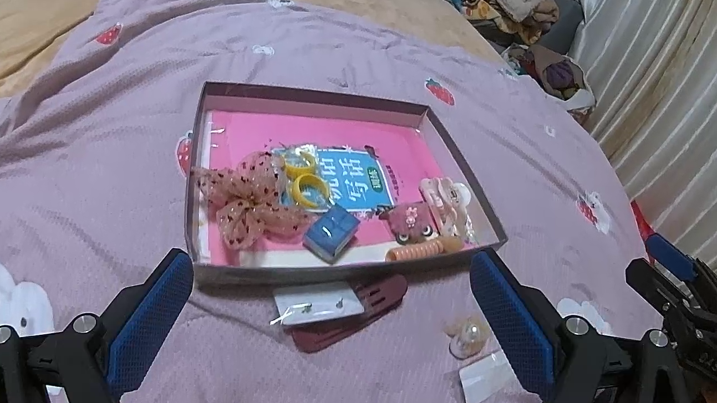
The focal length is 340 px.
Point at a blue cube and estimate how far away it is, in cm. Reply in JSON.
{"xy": [330, 231], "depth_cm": 28.0}
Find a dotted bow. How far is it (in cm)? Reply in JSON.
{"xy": [250, 203], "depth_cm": 28.8}
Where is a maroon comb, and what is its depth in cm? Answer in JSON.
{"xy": [386, 292], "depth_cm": 26.6}
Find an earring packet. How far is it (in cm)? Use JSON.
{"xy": [319, 306], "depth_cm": 24.1}
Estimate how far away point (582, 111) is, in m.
1.347
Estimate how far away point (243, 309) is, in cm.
23.6
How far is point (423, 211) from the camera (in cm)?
31.6
